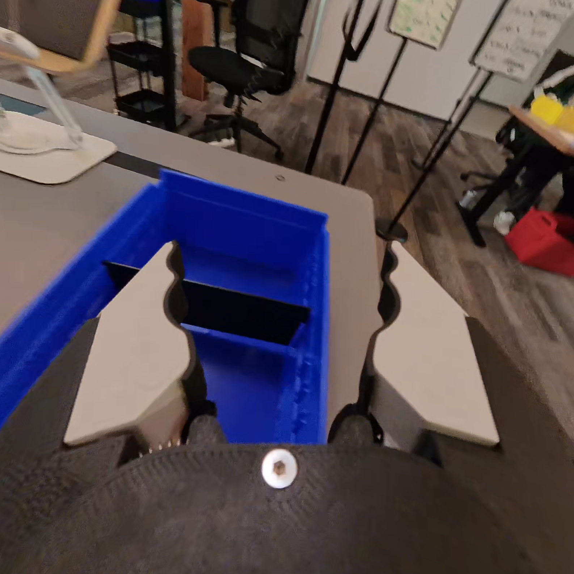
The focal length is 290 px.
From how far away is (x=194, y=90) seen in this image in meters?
2.46

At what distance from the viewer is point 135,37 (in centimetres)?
161.8

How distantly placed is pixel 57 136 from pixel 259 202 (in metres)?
0.43

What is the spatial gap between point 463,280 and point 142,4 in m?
2.41

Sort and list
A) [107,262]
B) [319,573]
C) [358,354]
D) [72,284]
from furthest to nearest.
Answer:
[358,354], [107,262], [72,284], [319,573]

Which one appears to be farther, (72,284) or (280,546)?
(72,284)

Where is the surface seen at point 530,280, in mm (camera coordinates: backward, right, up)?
(-1895, 1561, 54)

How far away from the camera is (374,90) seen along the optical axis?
3855 millimetres

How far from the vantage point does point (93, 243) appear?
249 mm

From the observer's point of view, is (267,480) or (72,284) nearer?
(267,480)

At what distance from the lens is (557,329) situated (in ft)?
5.35

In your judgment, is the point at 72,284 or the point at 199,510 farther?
the point at 72,284

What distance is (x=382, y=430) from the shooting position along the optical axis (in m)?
0.08

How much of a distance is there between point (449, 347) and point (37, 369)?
26.2 centimetres

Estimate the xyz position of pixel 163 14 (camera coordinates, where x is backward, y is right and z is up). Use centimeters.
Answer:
(-153.0, -69.6, 154.1)

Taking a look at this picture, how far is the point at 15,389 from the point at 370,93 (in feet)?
15.77

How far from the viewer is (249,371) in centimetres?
31.7

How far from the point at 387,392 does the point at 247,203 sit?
0.33 meters

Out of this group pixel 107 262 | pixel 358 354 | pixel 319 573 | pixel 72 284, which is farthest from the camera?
pixel 358 354

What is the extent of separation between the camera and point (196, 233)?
1.311 feet

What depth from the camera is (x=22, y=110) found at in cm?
53.5

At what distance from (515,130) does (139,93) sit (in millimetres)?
2875

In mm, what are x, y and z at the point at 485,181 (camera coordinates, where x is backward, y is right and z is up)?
(-2905, 2006, 1084)
